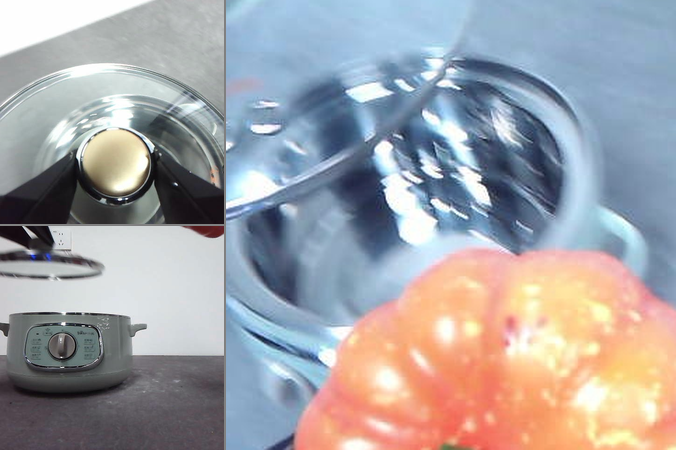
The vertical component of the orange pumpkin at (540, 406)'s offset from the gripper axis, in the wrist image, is 2.9 centimetres up.
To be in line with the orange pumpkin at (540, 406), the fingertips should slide 0.3 centimetres to the right.
